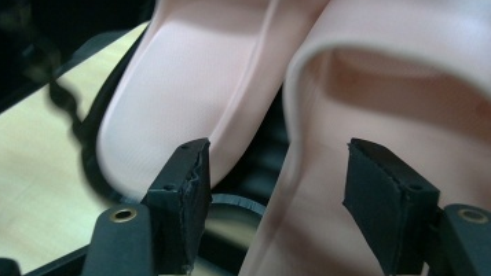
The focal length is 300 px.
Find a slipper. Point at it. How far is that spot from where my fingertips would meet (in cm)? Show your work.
Where the fingertips would meet: at (277, 158), depth ~ 11.2 cm
Slipper: at (231, 25), depth ~ 18.7 cm
Forward = object depth - fingertip depth = 18.7 - 11.2 = 7.5 cm
Right of the fingertips ~ -2.3 cm
Down from the fingertips ~ -7.9 cm
Distance = sqrt(forward**2 + right**2 + down**2) = sqrt(7.5**2 + (-2.3)**2 + (-7.9)**2) = 11.1 cm
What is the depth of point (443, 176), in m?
0.150
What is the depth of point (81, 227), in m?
0.279
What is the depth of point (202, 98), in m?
0.167
